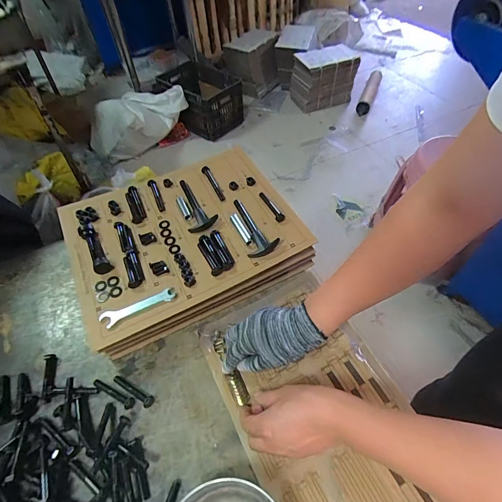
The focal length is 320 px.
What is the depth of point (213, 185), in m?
0.618
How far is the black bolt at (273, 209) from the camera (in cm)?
57.3
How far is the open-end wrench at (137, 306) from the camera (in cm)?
49.0
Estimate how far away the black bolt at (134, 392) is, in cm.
47.4
